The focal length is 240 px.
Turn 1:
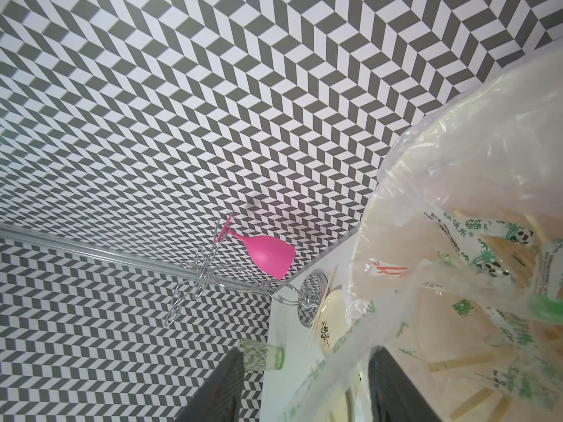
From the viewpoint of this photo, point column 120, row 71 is 358 mm away.
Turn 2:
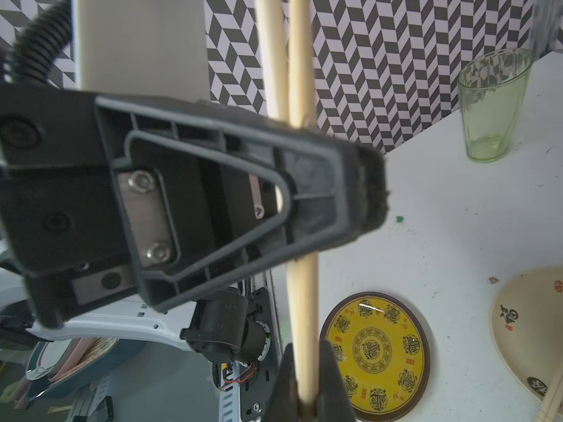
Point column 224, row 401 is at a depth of 381 mm.
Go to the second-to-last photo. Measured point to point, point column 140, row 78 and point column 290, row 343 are 703 mm apart.
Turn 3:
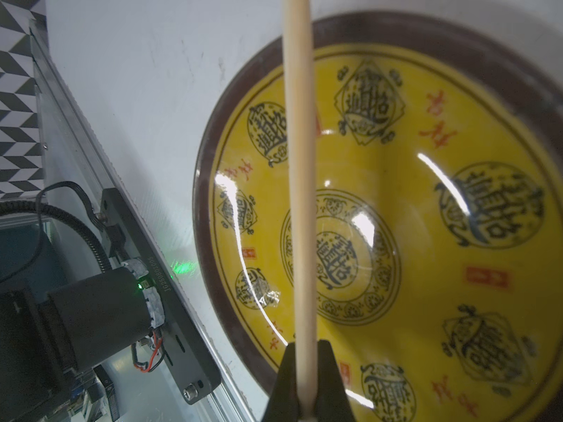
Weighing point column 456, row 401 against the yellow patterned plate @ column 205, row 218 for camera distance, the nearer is point column 456, row 401.
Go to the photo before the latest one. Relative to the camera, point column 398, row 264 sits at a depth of 370 mm.
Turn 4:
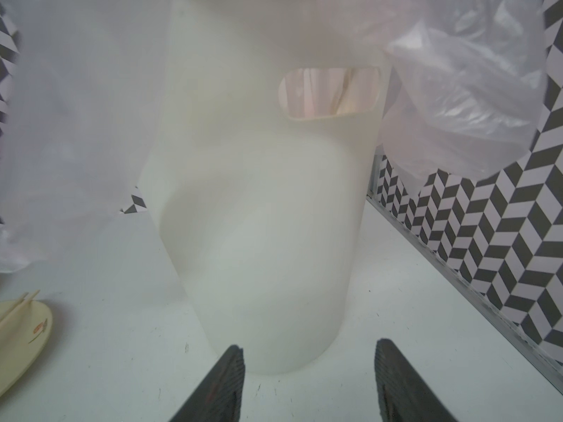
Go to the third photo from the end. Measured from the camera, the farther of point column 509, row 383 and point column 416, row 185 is point column 416, row 185.
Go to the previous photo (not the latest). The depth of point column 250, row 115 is 99 mm.
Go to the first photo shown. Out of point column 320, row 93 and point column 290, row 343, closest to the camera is point column 320, row 93.
